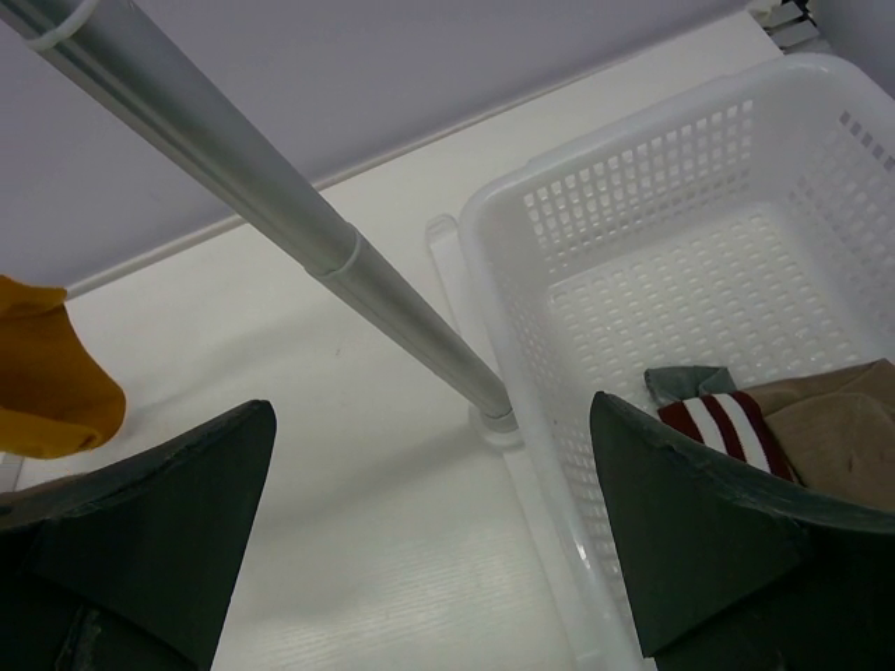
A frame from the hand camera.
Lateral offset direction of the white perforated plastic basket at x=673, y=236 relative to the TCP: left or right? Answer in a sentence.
I'd say right.

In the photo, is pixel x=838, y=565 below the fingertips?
Yes.

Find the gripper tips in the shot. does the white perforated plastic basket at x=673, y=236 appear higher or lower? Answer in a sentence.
In the shot, the white perforated plastic basket at x=673, y=236 appears higher than the gripper tips.

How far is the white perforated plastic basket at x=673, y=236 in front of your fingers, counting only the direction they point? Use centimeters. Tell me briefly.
25.5 centimetres along the approach axis.

